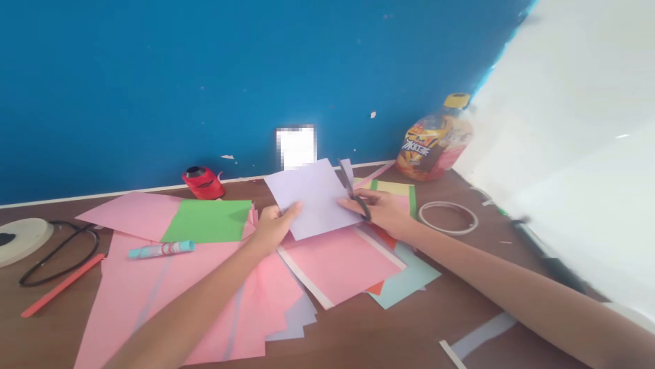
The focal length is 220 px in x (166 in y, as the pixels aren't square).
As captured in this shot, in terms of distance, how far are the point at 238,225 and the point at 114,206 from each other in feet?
0.96

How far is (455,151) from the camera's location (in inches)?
17.83

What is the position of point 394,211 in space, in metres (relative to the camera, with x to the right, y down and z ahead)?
(0.101, 0.055, 0.357)

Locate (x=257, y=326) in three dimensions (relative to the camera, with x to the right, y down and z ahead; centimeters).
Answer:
(-9.2, 25.3, 25.5)

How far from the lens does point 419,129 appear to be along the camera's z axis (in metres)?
0.44

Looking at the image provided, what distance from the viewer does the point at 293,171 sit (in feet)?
1.22

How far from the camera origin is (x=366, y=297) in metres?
0.30

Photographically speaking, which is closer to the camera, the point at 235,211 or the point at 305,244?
the point at 305,244

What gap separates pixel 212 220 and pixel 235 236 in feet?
0.23

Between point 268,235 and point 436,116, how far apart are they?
0.43 metres

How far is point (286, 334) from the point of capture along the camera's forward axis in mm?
251

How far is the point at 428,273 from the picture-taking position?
0.34 m

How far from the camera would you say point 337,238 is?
376 mm

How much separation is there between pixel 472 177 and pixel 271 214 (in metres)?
0.42

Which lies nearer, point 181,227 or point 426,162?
point 181,227

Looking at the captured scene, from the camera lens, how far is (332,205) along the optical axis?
37.5 centimetres

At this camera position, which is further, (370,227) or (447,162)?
(447,162)

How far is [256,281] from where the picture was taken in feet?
1.01

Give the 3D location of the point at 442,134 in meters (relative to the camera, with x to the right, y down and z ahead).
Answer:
(0.186, -0.107, 0.420)

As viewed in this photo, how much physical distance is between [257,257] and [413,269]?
0.784 feet

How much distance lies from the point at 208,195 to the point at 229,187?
0.07 metres
